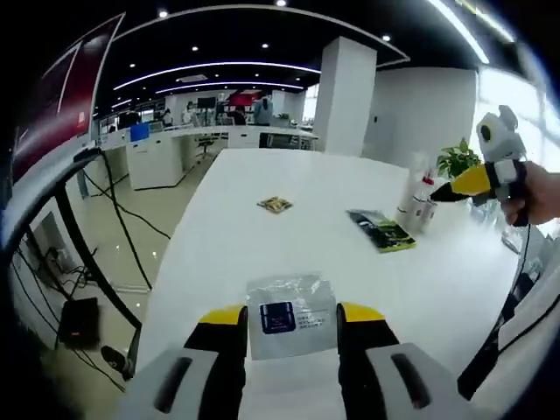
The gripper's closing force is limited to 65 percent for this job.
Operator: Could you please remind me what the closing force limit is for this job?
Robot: 65 percent
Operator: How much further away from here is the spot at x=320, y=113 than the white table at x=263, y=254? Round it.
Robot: 232 cm
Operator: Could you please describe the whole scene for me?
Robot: A two-fingered gripper is at a clear packet with a dark label above a white table, where other small packets and bottles are lying or standing. On the right, a hand holds another gripper-like device near the bottles and a green plant. Behind the table is a large room with more desks, a dark ceiling and bright strip lights.
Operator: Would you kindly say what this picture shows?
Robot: It shows a gripper's view of a white table with a few packets and bottles on it, inside a large office-like room.
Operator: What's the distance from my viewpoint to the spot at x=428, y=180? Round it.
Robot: 34 cm
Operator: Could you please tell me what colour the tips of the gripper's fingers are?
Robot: The tips of the gripper's fingers are yellow.
